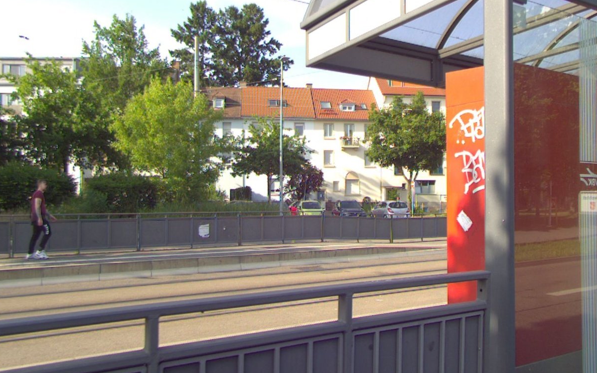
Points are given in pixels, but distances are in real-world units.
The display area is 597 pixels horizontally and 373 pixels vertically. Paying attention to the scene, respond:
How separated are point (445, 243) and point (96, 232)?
11.3 meters

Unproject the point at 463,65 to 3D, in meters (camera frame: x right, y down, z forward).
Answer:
(0.90, -0.63, 2.65)

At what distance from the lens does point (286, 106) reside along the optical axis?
5462 cm

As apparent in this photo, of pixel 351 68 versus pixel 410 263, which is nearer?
pixel 351 68

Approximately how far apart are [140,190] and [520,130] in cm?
2309

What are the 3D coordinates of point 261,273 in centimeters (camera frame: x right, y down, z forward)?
(-78, 175, 1020)

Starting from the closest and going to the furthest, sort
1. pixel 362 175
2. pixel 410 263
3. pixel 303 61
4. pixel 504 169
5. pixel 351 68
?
pixel 504 169 < pixel 303 61 < pixel 351 68 < pixel 410 263 < pixel 362 175

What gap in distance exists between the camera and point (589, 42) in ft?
8.34

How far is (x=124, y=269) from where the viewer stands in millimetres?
9981

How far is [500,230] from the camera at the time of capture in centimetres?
221

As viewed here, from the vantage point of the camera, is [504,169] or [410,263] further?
[410,263]

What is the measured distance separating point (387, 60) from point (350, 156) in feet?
166

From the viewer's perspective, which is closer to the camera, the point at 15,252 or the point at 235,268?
the point at 235,268

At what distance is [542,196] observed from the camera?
2662mm

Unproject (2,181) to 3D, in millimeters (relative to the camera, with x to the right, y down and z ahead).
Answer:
(-12698, -209, 21235)

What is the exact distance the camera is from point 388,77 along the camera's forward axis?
13.5 feet

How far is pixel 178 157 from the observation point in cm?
2374

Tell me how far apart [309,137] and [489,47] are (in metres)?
52.0

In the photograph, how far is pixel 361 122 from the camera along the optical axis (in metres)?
54.7

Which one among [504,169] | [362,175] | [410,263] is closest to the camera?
[504,169]

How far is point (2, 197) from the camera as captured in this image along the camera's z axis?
2134 cm

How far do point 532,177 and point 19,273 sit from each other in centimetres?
928

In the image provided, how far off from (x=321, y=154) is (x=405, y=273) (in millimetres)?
44417
